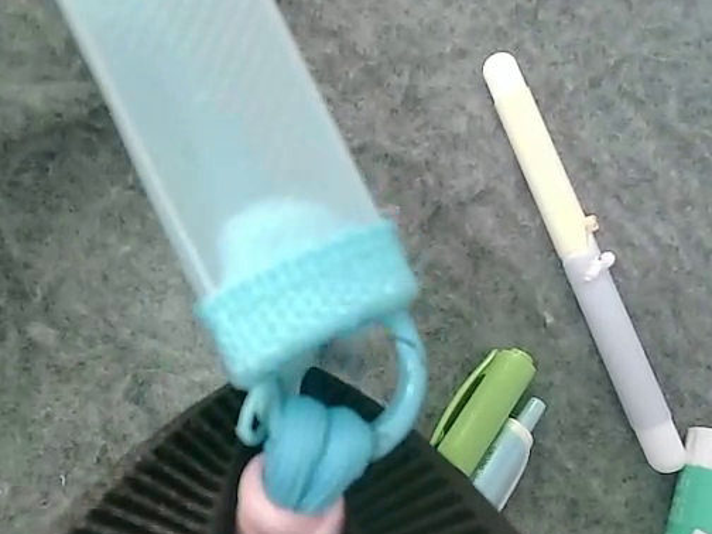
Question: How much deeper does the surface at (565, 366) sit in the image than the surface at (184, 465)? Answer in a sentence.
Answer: Depth difference is 4.1 inches.

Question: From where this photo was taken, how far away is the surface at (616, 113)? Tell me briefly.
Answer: Around 8.9 inches.

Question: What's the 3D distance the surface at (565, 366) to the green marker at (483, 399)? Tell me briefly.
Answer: Around 1.3 inches, point to point.

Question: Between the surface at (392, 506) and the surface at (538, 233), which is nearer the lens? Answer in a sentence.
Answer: The surface at (392, 506) is in front.

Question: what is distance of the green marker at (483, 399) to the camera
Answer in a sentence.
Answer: The camera is 7.4 inches from the green marker at (483, 399).

